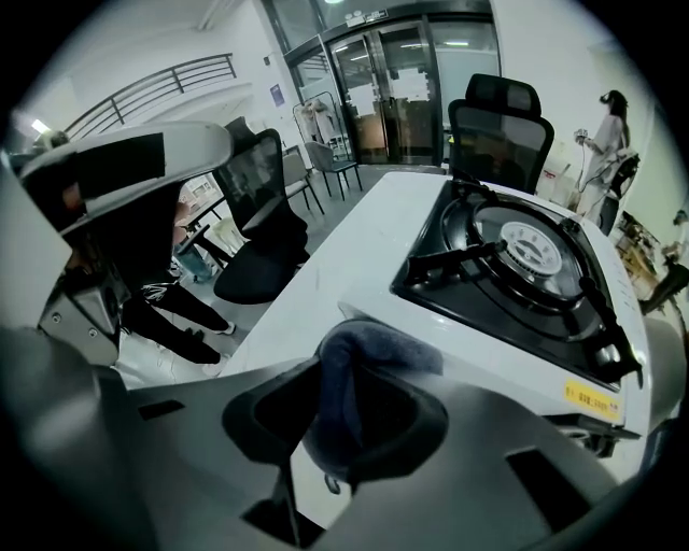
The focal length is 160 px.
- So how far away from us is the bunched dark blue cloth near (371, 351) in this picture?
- 9.5 cm
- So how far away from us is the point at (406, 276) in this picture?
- 10.5 cm
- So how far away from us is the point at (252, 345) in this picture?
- 19.5 cm
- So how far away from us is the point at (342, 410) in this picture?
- 8.9 cm
